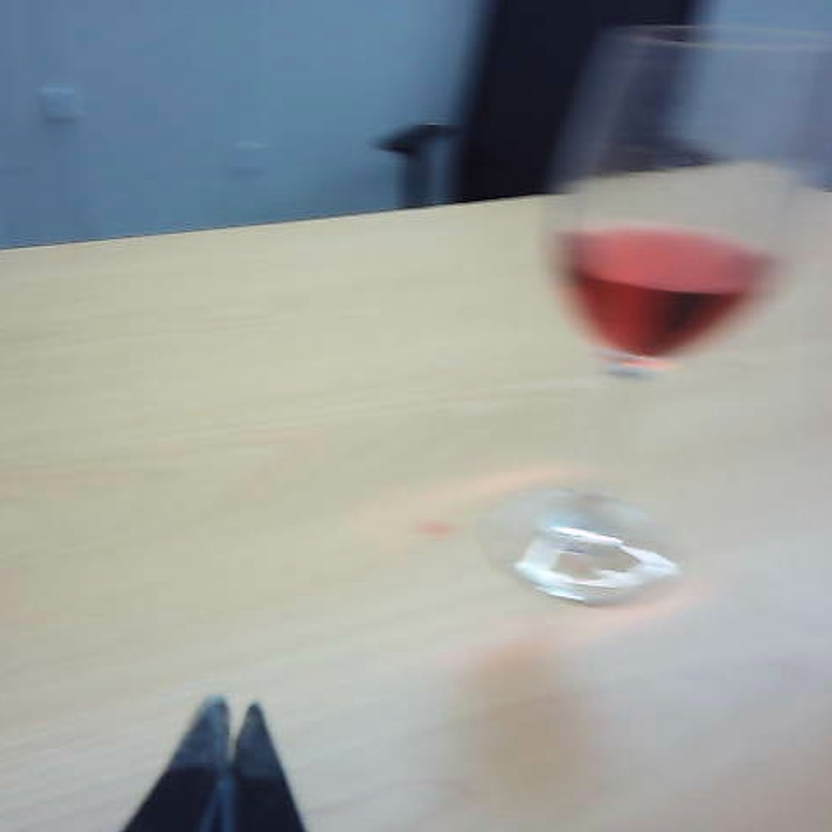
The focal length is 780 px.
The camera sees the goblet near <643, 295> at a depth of 251 millimetres.
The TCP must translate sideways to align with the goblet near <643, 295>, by 113 millimetres right.
